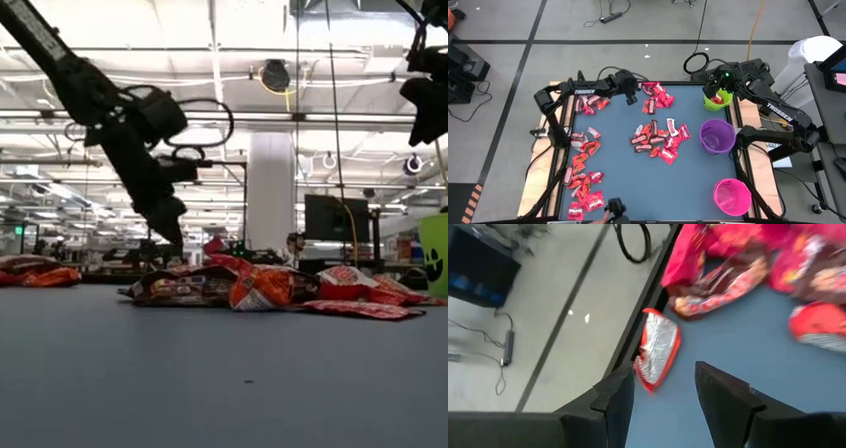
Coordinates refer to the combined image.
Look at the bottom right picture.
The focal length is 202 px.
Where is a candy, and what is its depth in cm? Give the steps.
Pixel: (656, 348)
Edges: (650, 392), (663, 316)
Apparent size = √((663 − 650)² + (392 − 316)²) = 77 px
Physical size ≈ 6.5 cm
Distance = focal length × physical size ÷ apparent size = 202 × 6.5 ÷ 77 = 17.1 cm
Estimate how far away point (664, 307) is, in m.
0.193
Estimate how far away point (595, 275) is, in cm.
144.6
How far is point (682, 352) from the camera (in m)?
0.178
